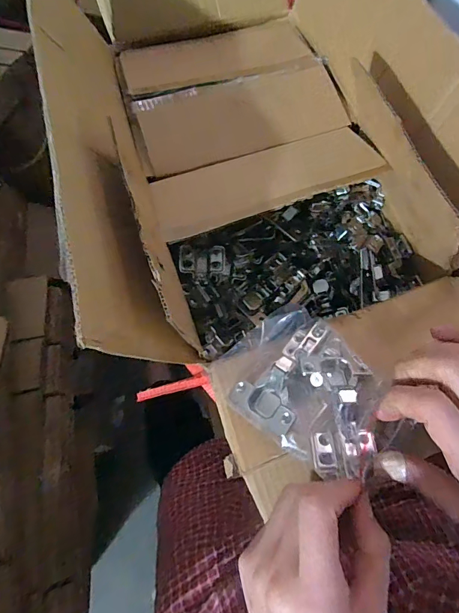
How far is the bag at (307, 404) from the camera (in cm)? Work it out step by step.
Opposite edges: (236, 344), (368, 476)
Physical size ≈ 15.5 cm
Size in the image = √((368 − 236)² + (476 − 344)²) = 187 px
Focal length ≈ 390 px
Distance from the camera = focal length × physical size / size in the image = 390 × 15.5 / 187 = 32.3 cm
